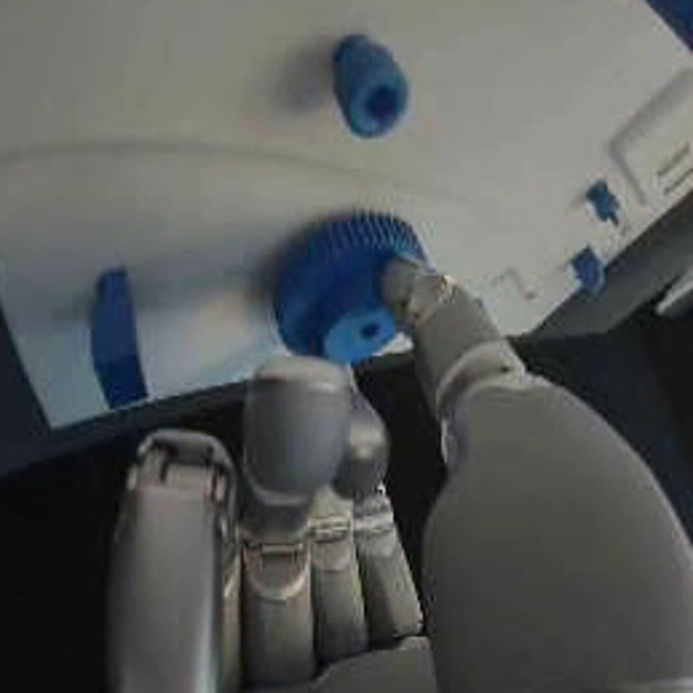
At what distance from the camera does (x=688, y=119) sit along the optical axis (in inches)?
4.65

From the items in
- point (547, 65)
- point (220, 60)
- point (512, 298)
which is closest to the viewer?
point (220, 60)

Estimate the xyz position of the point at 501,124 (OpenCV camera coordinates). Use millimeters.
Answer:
(47, -61, 106)

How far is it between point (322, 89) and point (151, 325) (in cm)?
8.6

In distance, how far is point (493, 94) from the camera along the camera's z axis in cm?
9.2

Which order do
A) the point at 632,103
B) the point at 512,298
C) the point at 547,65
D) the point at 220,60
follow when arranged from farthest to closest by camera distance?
the point at 512,298 → the point at 632,103 → the point at 547,65 → the point at 220,60

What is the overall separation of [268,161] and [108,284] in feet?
0.17

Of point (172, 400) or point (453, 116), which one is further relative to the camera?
point (172, 400)

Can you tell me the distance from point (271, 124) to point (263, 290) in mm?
67

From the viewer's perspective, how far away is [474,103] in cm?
9.3

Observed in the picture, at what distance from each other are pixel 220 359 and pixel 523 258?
175 mm

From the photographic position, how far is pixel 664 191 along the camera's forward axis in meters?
0.17

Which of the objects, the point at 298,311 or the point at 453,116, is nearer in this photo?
the point at 453,116

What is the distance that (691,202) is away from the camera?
22.3 centimetres

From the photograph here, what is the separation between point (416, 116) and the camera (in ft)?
0.30

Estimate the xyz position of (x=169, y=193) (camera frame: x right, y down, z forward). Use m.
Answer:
(-0.047, -0.033, 0.090)

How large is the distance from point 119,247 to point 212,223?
0.03 meters

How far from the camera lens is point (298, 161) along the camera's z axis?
9.8cm

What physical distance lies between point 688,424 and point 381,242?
2879mm

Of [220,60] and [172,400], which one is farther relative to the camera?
[172,400]

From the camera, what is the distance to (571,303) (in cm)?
33.3

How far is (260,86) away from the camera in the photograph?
2.65 inches

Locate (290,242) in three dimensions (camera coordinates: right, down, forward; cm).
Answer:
(-1.9, -2.8, 12.4)
